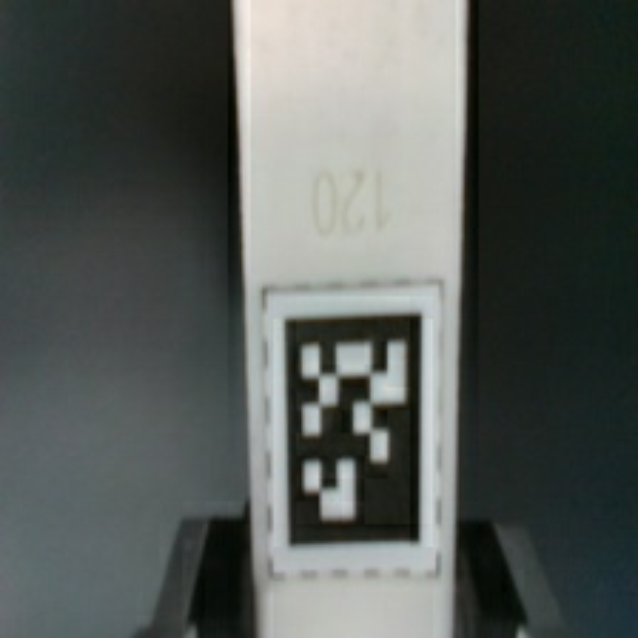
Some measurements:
The spot at 502,149 closer than 0.07m to the lens?
[A] No
[B] Yes
A
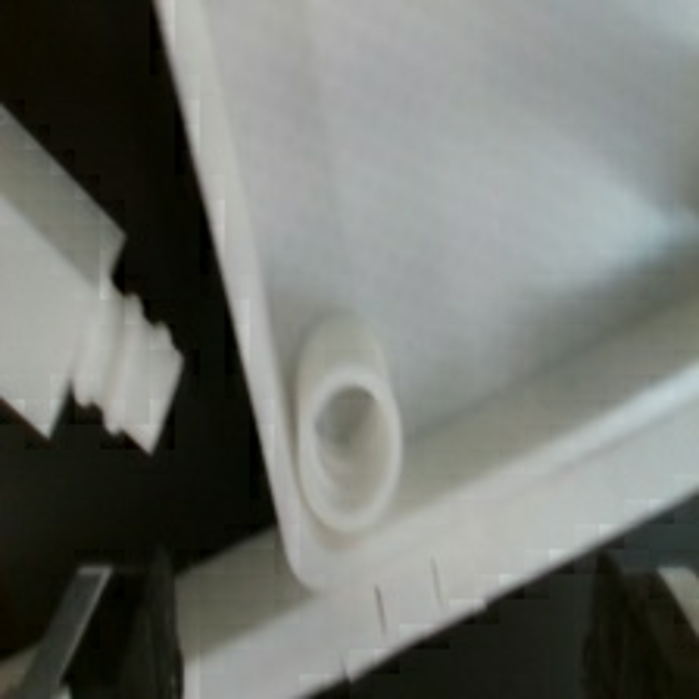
The spot at 48,613 closer than 0.32m to the lens?
[A] Yes
[B] No
A
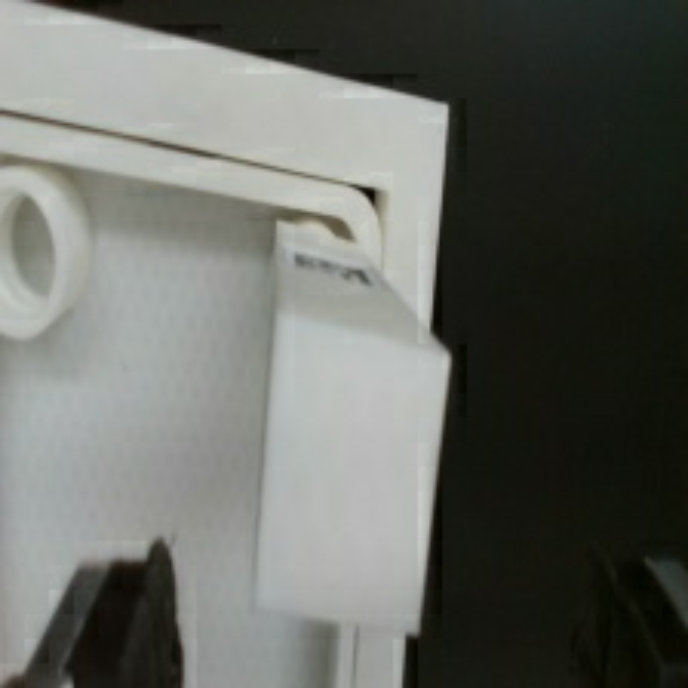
The panel seen at 155,400 closer than 0.09m to the lens?
[A] No
[B] Yes
A
